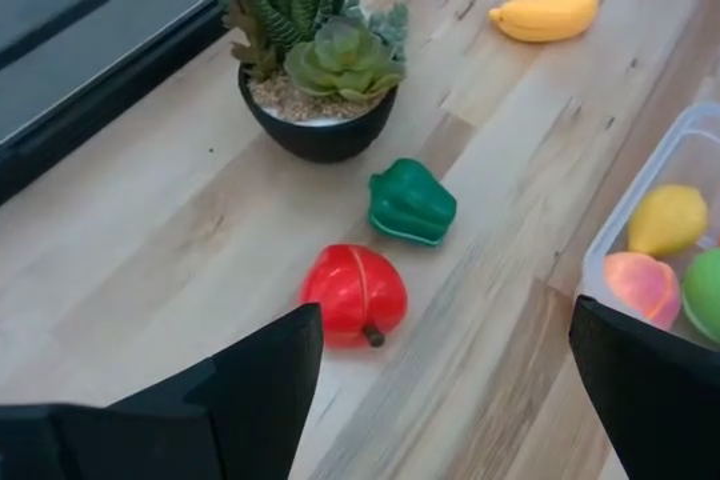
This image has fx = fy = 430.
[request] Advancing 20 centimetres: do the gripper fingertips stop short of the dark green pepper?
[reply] no
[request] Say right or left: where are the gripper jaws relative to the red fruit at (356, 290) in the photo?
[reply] right
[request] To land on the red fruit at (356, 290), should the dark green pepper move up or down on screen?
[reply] down
